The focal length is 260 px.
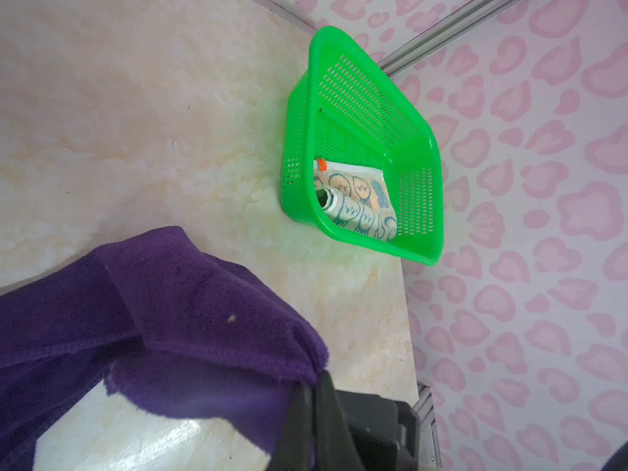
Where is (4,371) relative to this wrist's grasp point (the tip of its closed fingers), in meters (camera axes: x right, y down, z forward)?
(-0.203, 0.033, 0.077)

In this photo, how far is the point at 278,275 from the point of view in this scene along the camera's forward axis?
36.0cm

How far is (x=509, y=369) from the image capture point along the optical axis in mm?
538

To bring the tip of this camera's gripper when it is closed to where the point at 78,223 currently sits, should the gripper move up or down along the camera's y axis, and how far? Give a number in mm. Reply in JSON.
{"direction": "up", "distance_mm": 61}

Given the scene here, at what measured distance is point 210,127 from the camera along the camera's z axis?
31.2 centimetres

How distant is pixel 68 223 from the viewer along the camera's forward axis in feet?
0.709

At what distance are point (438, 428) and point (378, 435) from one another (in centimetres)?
68.0

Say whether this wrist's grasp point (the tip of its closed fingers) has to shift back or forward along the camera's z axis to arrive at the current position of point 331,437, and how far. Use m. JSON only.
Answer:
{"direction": "back", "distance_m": 0.031}

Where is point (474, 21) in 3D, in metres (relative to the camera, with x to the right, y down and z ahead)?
(0.303, -0.378, 0.500)

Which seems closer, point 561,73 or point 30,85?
point 30,85

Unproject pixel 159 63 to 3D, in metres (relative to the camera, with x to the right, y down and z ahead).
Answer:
(-0.165, -0.171, 0.278)

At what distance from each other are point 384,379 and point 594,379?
1.150ft

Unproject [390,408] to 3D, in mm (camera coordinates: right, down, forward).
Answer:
(43, 90, 147)

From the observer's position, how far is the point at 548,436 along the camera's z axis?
0.505 m

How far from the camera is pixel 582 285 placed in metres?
0.453

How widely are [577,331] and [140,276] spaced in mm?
659

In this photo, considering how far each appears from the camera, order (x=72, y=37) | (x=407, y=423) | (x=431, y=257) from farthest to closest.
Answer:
(x=431, y=257), (x=72, y=37), (x=407, y=423)

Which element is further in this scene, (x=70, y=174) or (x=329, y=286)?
(x=329, y=286)

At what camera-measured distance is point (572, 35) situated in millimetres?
429

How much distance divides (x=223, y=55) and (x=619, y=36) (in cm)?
57.8

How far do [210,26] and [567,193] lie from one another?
1.978 feet

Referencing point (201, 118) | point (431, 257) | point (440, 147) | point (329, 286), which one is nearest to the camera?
point (201, 118)

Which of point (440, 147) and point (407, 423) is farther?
point (440, 147)

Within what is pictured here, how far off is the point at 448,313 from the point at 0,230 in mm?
703

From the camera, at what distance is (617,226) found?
420 millimetres

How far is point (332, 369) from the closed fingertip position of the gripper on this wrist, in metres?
0.355

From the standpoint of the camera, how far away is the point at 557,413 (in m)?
0.494
